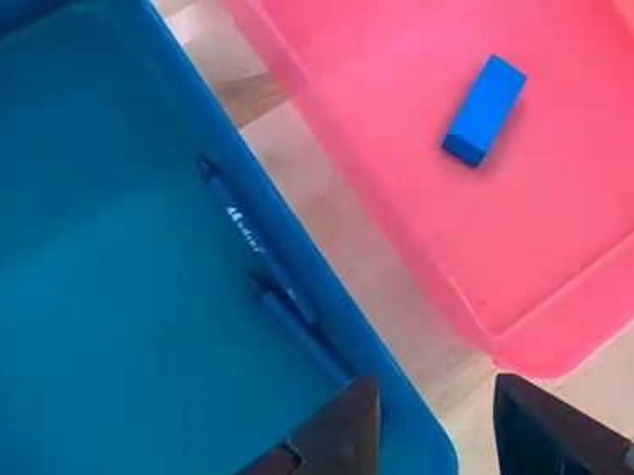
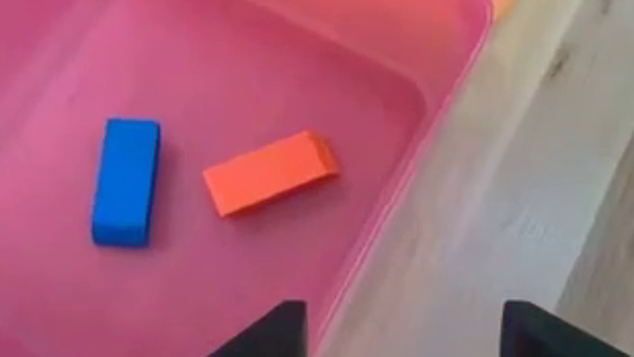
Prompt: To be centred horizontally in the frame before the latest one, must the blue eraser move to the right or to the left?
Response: left

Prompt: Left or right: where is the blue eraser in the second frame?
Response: left

